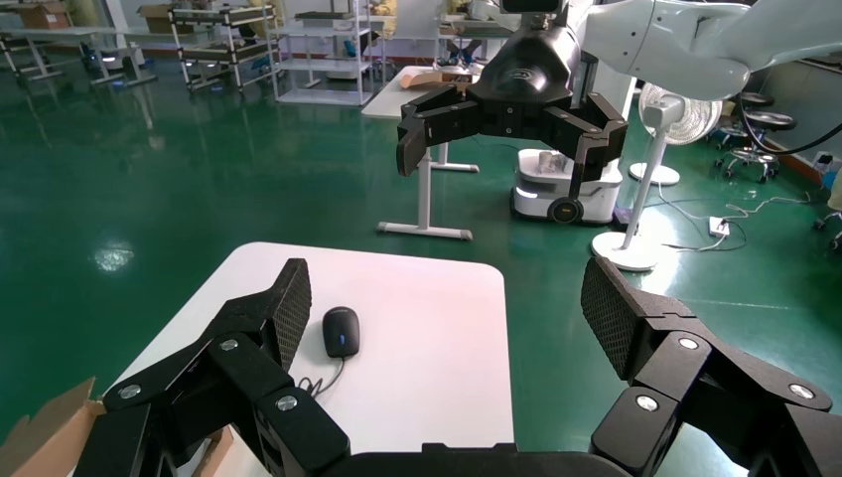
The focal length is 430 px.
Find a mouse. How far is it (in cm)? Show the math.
Location: (341, 332)
Edges: (338, 307), (343, 357)
Size in the image = sqrt((343 - 338)**2 + (357 - 307)**2) = 50 px
Physical size ~ 7.6 cm
Depth = focal length * physical size / size in the image = 430 * 7.6 / 50 = 65.4 cm
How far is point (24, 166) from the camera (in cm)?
300.2
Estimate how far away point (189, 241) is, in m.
2.316
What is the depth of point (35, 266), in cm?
210.6
